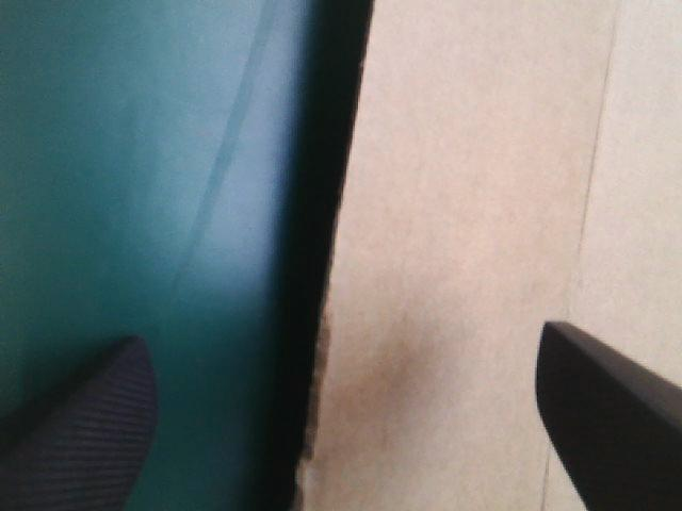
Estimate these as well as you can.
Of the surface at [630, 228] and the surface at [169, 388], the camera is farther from the surface at [630, 228].
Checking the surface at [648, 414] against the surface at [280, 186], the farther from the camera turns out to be the surface at [280, 186].
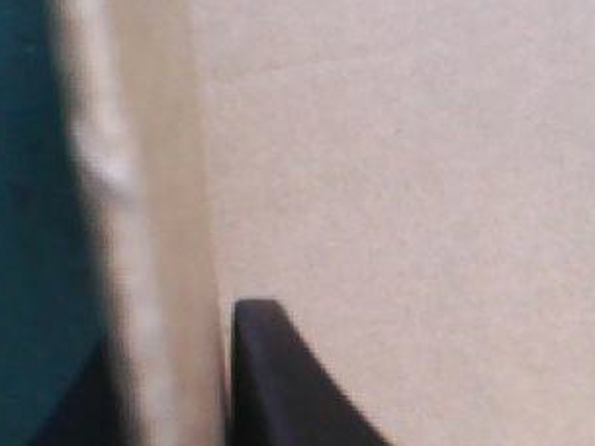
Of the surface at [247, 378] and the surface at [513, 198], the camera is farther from the surface at [513, 198].
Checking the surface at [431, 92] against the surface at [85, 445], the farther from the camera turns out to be the surface at [431, 92].
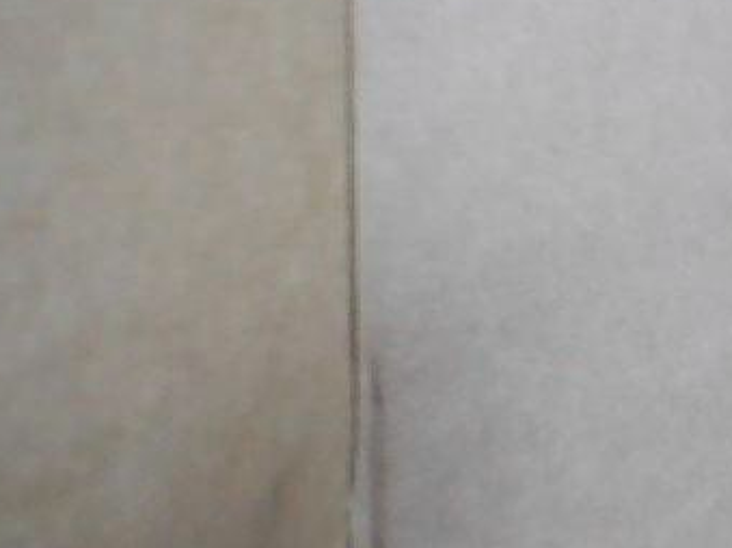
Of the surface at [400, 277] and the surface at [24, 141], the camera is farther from the surface at [400, 277].
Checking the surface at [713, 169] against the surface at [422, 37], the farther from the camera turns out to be the surface at [713, 169].
